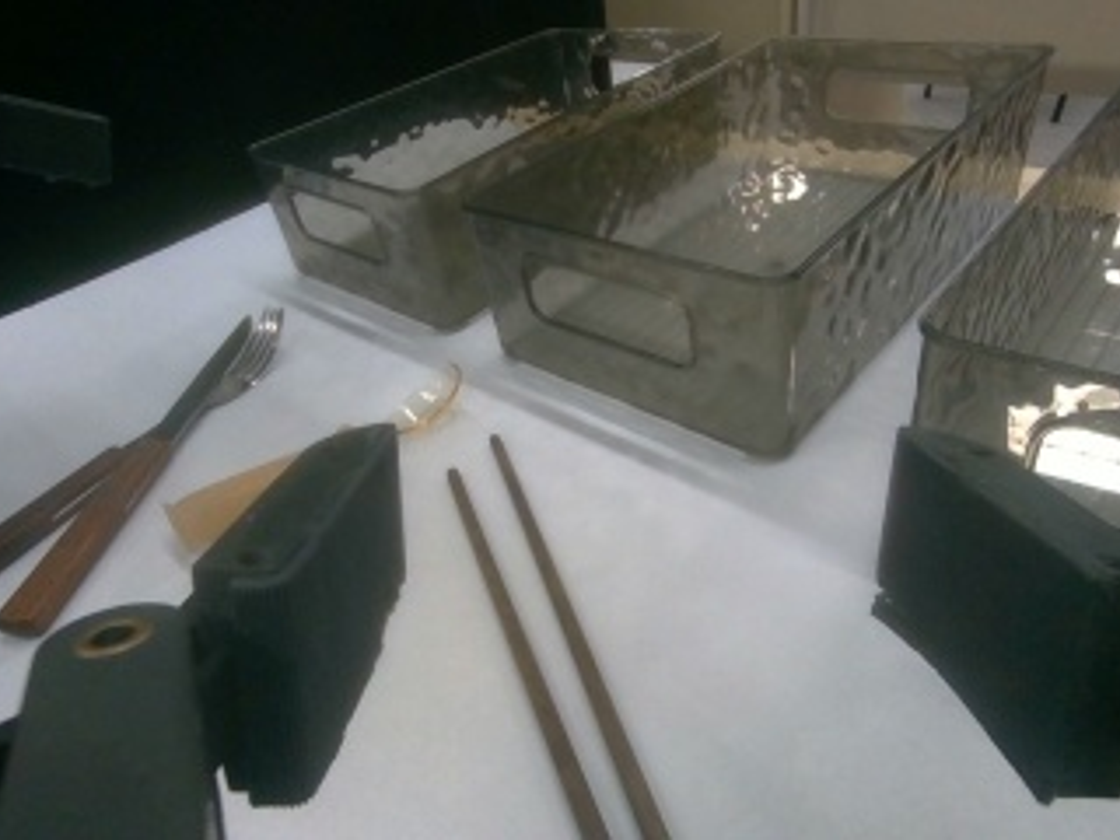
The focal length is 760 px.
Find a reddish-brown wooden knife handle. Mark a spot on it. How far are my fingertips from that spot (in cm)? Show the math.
Where the fingertips would meet: at (633, 464), depth ≈ 11.2 cm
Reddish-brown wooden knife handle: at (36, 603), depth ≈ 26.8 cm
Ahead = object depth - fingertip depth = 26.8 - 11.2 = 15.6 cm
Right of the fingertips ≈ -19.9 cm
Down from the fingertips ≈ 5.9 cm
Distance = √(ahead² + right² + down²) = √(15.6² + (-19.9)² + 5.9²) = 26.0 cm
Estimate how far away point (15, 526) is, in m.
0.303
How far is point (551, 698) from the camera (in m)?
0.218
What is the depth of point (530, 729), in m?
0.212
